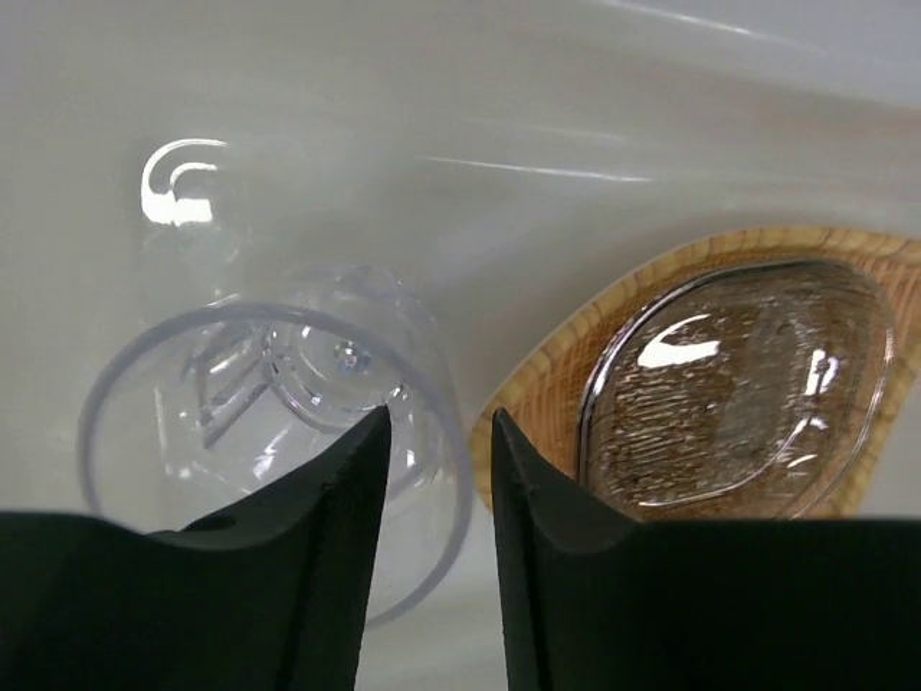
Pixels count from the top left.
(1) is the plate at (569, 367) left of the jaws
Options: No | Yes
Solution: No
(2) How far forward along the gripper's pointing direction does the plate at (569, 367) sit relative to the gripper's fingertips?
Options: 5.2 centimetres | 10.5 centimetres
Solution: 5.2 centimetres
